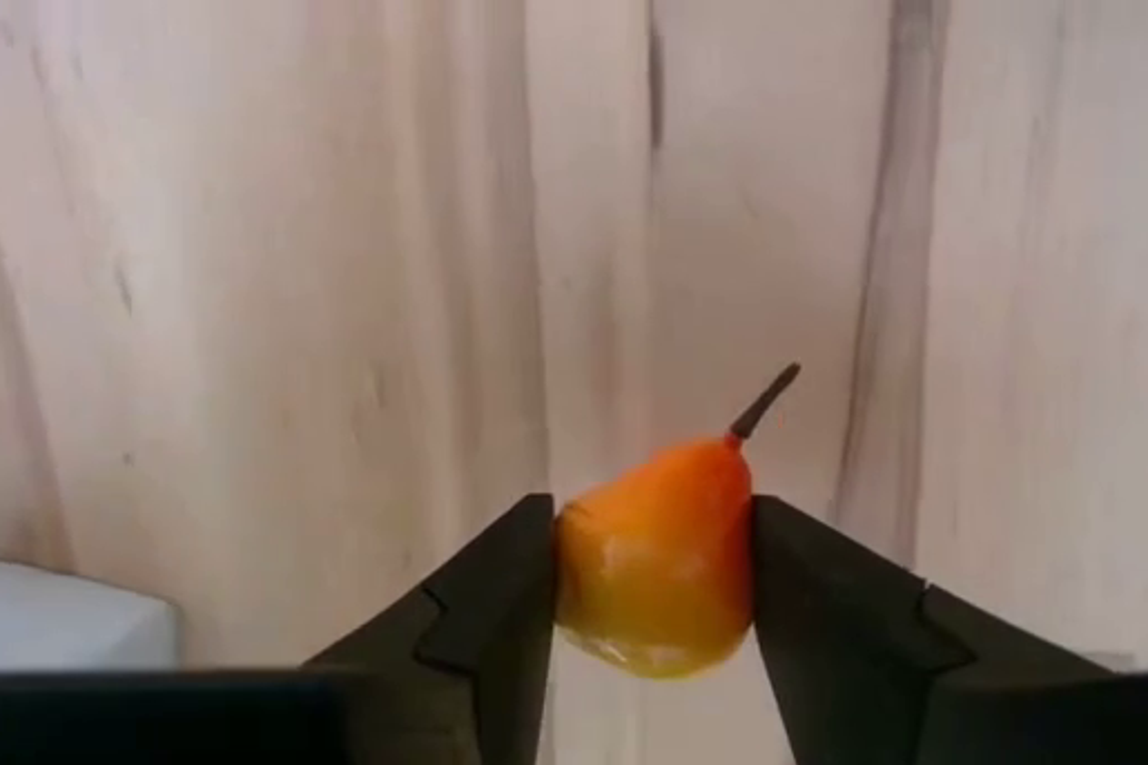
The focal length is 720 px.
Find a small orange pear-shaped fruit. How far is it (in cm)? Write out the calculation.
Position in the image: (654, 567)
Endpoints: (583, 494), (749, 526)
Apparent size = √((749 − 583)² + (526 − 494)²) = 169 px
Actual size ≈ 2.3 cm
Depth = focal length × actual size / apparent size = 720 × 2.3 / 169 = 9.8 cm
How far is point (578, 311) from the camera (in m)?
0.131
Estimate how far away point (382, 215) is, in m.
0.131
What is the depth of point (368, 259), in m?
0.134
